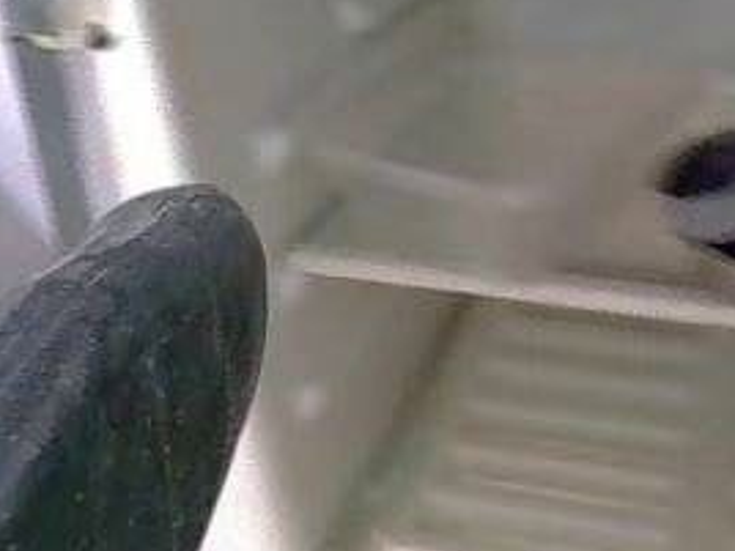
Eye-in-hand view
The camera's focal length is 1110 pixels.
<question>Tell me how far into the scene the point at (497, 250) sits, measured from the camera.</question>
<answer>Estimated at 41.8 centimetres.</answer>
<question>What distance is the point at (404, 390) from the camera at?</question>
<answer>60.9 centimetres or so.</answer>
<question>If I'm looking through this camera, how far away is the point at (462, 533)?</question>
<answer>Its depth is about 53.5 centimetres.</answer>
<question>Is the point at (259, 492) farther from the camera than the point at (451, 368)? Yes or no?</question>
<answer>No.</answer>
